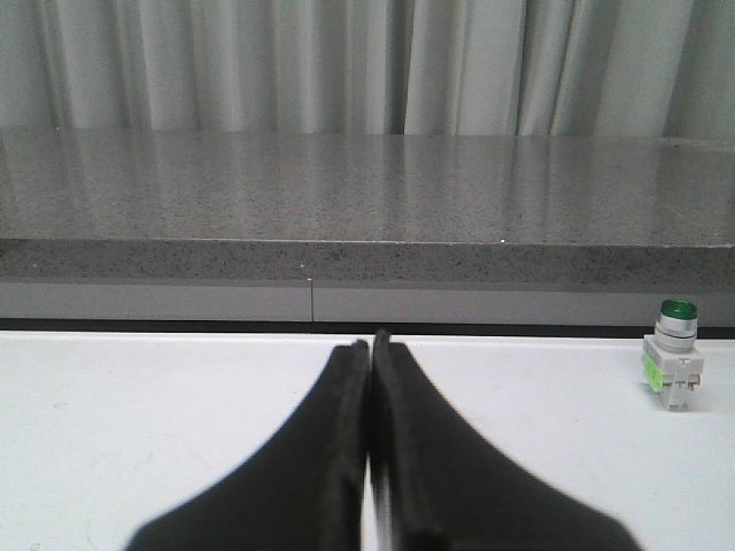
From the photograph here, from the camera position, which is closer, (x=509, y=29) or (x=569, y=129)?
(x=509, y=29)

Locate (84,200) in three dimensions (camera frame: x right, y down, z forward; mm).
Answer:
(-320, -56, 639)

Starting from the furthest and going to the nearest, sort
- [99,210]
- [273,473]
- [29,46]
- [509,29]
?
[29,46]
[509,29]
[99,210]
[273,473]

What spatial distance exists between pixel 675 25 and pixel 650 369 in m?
0.856

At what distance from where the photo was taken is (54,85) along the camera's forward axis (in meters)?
1.137

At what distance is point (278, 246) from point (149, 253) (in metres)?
0.119

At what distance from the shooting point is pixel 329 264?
521 mm

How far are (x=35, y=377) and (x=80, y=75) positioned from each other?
79.8 centimetres

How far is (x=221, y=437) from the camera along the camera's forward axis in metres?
0.407

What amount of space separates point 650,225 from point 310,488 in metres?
0.570

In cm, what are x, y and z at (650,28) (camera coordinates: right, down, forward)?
(52.6, -41.4, 105.9)

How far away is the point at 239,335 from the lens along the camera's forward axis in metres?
0.547

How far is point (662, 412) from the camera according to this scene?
1.424ft

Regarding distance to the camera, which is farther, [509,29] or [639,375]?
[509,29]

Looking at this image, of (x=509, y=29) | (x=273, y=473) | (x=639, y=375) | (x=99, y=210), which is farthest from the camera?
(x=509, y=29)

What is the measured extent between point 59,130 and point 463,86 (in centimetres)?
80.3

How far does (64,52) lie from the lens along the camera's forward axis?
1080 mm

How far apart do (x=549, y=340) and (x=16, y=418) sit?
0.455 meters

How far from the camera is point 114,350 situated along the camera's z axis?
0.522 m

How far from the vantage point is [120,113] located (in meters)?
1.150

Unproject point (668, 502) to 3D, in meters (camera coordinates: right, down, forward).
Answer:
(0.186, 0.156, 0.351)

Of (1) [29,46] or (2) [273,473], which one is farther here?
(1) [29,46]

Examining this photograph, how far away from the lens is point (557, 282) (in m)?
0.523
